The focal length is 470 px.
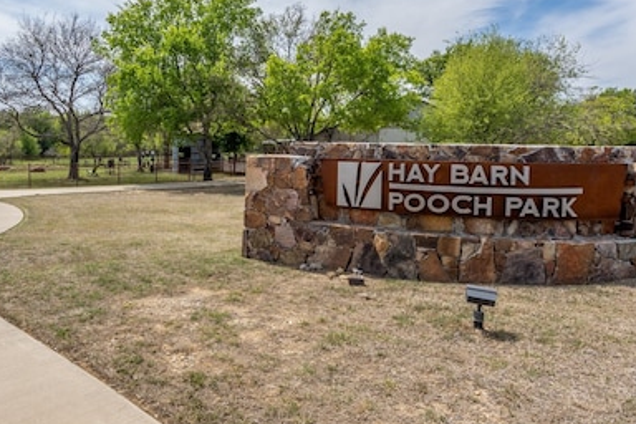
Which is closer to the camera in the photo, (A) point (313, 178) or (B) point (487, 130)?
(A) point (313, 178)

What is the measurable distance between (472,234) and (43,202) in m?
12.2

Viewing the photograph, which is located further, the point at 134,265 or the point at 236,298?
the point at 134,265

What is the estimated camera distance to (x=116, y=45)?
2112cm

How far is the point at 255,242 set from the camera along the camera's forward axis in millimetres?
6814

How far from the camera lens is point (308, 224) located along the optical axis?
21.2ft

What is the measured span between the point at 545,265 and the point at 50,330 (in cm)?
534

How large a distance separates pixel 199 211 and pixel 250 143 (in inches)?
718

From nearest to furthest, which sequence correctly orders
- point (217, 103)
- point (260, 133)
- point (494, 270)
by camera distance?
point (494, 270) → point (217, 103) → point (260, 133)

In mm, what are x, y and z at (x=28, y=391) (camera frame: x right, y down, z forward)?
(-1855, 1144, 2942)

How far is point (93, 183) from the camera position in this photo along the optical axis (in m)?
21.5

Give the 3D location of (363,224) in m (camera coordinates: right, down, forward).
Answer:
(0.58, 0.14, 6.37)

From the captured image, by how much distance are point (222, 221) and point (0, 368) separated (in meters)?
7.33

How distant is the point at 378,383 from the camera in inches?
131

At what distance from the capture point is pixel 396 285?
5.68 meters

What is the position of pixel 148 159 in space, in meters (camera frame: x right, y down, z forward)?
(-15.83, -4.87, 41.66)

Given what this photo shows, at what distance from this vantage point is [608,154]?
6.10 m

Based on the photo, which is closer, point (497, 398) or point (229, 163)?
point (497, 398)

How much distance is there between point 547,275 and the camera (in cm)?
591

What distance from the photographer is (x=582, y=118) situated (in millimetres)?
23832

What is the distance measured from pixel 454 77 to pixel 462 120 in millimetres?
2294

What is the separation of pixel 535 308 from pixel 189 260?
4.22 m

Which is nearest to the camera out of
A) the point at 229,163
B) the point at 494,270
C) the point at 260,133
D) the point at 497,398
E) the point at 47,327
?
the point at 497,398
